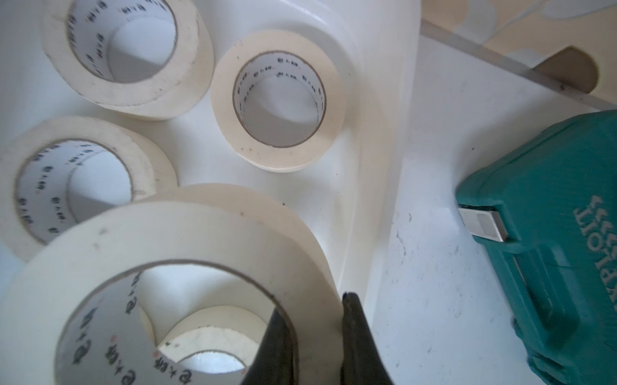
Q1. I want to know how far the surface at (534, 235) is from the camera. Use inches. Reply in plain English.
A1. The surface at (534, 235) sits about 8 inches away.

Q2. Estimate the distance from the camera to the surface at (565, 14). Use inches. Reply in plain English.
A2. Maybe 8 inches.

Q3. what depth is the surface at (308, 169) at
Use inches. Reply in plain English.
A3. Somewhere near 9 inches.

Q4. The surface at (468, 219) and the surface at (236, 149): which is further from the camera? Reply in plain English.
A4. The surface at (468, 219) lies farther out.

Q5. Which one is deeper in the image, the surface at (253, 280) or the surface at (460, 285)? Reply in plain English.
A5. The surface at (460, 285) sits farther back.

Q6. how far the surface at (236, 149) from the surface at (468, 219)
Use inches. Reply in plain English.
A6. About 10 inches apart.

